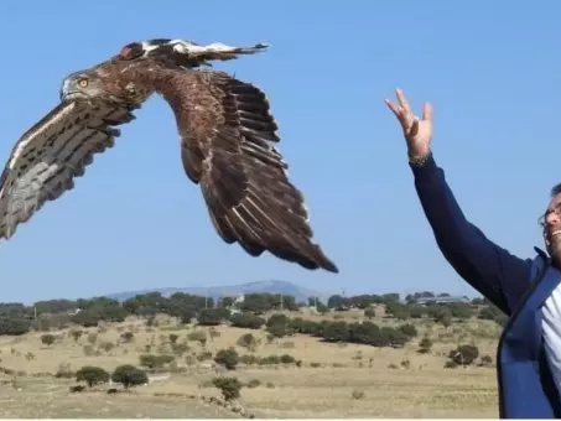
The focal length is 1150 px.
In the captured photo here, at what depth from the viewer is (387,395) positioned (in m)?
47.3

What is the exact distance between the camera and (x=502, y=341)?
4007mm

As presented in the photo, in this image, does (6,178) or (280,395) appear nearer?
(6,178)

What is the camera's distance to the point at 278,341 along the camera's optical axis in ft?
229

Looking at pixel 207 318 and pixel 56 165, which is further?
pixel 207 318

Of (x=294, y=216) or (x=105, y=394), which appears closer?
(x=294, y=216)

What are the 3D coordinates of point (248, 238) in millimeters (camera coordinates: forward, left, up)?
(3921, 110, -95)

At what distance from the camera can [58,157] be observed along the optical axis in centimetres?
568

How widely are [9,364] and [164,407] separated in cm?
2745

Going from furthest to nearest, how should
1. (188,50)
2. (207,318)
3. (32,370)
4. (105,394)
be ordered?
(207,318), (32,370), (105,394), (188,50)

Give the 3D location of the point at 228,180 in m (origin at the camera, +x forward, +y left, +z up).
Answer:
(4.24, 0.19, 0.11)

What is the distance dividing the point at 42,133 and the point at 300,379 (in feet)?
158

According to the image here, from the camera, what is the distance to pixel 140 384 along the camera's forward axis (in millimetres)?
48786

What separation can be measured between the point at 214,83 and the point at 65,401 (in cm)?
3878

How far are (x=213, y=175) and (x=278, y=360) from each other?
190 feet

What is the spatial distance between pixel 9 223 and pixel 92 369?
45.3 m

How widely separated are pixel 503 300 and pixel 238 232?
1.08 m

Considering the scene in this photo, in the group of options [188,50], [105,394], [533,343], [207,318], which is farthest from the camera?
[207,318]

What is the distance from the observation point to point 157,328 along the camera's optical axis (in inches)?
2984

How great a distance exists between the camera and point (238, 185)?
4192 millimetres

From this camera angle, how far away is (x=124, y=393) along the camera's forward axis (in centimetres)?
4588

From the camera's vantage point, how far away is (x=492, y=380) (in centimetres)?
5466

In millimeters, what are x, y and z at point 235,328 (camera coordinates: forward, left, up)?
(75769, 2949, -7823)
